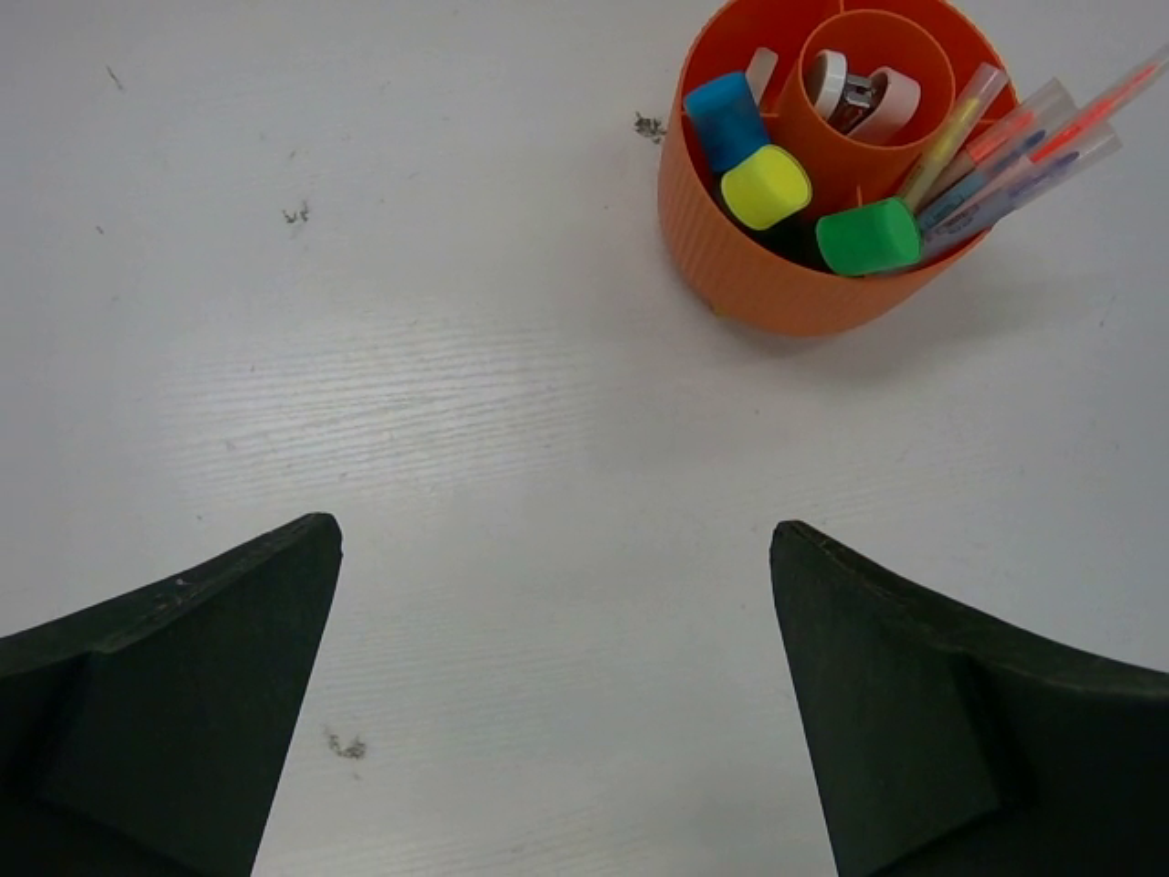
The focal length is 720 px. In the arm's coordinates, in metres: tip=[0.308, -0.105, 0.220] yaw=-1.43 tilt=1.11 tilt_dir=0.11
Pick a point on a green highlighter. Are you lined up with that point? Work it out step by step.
Green highlighter: pixel (870, 238)
Where the gripper would land if it went straight down: (538, 580)
Gap right in the image ≈ 0.119 m
Gap up in the image ≈ 0.119 m
Image right, in the arm's axes = (cos(yaw), sin(yaw)) = (cos(-1.43), sin(-1.43)) = (0.140, -0.990)
Image up, in the arm's axes = (-sin(yaw), cos(yaw)) = (0.990, 0.140)
Move = gap right · image right + gap up · image up = 0.119 · (0.140, -0.990) + 0.119 · (0.990, 0.140) = (0.134, -0.101) m
Target = tip + move = (0.308, -0.105) + (0.134, -0.101) = (0.442, -0.206) m
Distance to move = √(0.134² + (-0.101)²) = 0.168 m
Lined up (within 0.02 m)? 0.168 ≥ 0.02, so no
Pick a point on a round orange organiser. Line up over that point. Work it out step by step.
Round orange organiser: pixel (919, 37)
Where the gripper would land if it went straight down: (538, 580)
Gap right in the image ≈ 0.146 m
Gap up in the image ≈ 0.206 m
Image right, in the arm's axes = (cos(yaw), sin(yaw)) = (cos(-1.43), sin(-1.43)) = (0.140, -0.990)
Image up, in the arm's axes = (-sin(yaw), cos(yaw)) = (0.990, 0.140)
Move = gap right · image right + gap up · image up = 0.146 · (0.140, -0.990) + 0.206 · (0.990, 0.140) = (0.224, -0.116) m
Target = tip + move = (0.308, -0.105) + (0.224, -0.116) = (0.532, -0.221) m
Distance to move = √(0.224² + (-0.116)²) = 0.252 m
Lined up before moving (within 0.02 m)? 0.252 ≥ 0.02, so no
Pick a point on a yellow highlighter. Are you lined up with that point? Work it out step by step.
Yellow highlighter: pixel (989, 81)
Where the gripper would land if it went straight down: (538, 580)
Gap right in the image ≈ 0.175 m
Gap up in the image ≈ 0.190 m
Image right, in the arm's axes = (cos(yaw), sin(yaw)) = (cos(-1.43), sin(-1.43)) = (0.140, -0.990)
Image up, in the arm's axes = (-sin(yaw), cos(yaw)) = (0.990, 0.140)
Move = gap right · image right + gap up · image up = 0.175 · (0.140, -0.990) + 0.190 · (0.990, 0.140) = (0.213, -0.147) m
Target = tip + move = (0.308, -0.105) + (0.213, -0.147) = (0.521, -0.252) m
Distance to move = √(0.213² + (-0.147)²) = 0.259 m
Lined up (within 0.02 m)? 0.259 ≥ 0.02, so no
